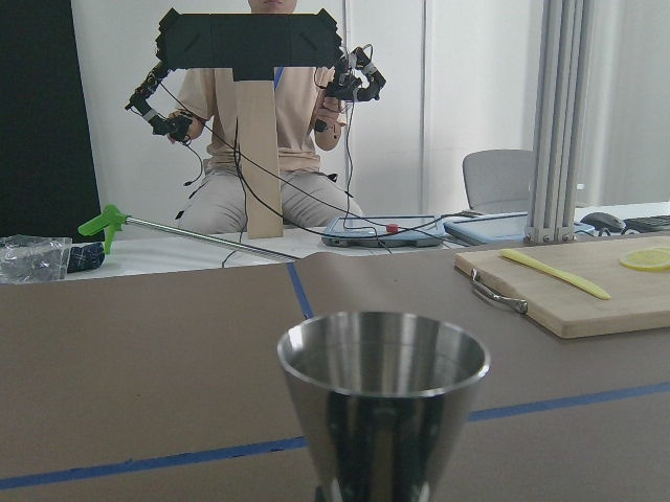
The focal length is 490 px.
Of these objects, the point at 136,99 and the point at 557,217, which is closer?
the point at 557,217

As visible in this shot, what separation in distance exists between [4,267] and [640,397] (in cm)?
95.4

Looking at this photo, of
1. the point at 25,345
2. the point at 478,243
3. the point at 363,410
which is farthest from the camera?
the point at 478,243

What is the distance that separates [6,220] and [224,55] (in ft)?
5.42

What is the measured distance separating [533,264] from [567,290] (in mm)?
78

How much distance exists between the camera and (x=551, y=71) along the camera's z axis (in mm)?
669

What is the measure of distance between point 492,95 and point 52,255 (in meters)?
2.45

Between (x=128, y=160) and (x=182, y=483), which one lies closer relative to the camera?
(x=182, y=483)

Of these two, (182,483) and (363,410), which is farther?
(182,483)

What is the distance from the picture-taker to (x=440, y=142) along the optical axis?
2709 mm

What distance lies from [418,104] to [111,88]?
1532 millimetres

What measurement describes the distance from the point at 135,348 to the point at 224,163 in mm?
1333

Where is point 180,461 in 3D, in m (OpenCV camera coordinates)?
(-0.093, 0.125, 0.293)

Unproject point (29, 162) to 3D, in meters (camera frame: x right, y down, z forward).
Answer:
(-1.376, -0.411, 2.184)

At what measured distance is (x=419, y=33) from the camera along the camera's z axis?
253.0 centimetres

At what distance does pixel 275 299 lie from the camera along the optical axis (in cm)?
55.0

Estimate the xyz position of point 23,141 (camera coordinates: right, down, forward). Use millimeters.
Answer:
(-1389, -500, 2160)

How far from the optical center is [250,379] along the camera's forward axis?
1.259 ft

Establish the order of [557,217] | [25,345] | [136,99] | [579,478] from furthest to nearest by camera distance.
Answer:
[136,99], [557,217], [25,345], [579,478]

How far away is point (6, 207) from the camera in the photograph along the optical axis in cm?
220.2

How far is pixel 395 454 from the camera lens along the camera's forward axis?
0.586 ft

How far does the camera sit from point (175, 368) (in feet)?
1.33

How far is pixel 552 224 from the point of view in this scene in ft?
2.36
